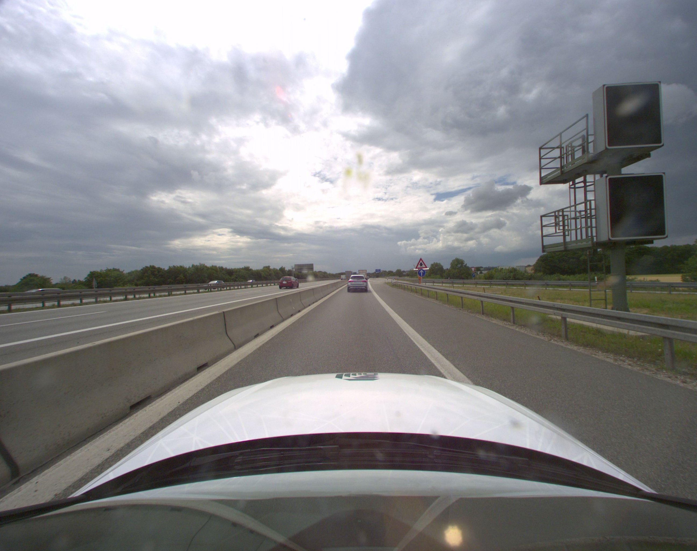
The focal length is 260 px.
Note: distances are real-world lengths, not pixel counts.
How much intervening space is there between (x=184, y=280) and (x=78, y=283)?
78.9ft

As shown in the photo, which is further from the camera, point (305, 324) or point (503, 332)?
point (305, 324)

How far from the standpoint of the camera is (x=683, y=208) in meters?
6.27

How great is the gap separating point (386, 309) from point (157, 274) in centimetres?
8996

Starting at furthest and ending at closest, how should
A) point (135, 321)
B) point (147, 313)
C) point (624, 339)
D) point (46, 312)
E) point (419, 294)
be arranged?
point (419, 294)
point (46, 312)
point (147, 313)
point (135, 321)
point (624, 339)

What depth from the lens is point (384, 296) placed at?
18.5 m

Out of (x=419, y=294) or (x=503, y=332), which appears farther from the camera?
(x=419, y=294)

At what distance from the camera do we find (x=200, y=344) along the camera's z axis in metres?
4.68

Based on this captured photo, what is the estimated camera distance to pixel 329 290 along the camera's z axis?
76.7 ft

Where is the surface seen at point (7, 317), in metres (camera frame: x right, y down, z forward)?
(-14.27, 1.78, 10.77)

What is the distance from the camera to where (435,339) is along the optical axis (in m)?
6.12

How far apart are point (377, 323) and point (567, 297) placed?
1491 cm

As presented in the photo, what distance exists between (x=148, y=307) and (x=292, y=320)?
10156mm

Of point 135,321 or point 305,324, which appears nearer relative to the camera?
point 305,324

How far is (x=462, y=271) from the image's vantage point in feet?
188

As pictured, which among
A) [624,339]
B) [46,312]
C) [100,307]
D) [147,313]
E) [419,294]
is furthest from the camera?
[419,294]

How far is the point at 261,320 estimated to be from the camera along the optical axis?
7423mm

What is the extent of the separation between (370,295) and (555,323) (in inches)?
495

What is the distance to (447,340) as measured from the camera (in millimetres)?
5964

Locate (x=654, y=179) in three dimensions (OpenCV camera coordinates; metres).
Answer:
(7.50, -2.34, 6.51)

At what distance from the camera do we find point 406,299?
16.3 meters

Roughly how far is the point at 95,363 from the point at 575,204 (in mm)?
10518

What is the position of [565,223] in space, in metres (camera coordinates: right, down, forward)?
(7.06, -1.66, 8.69)
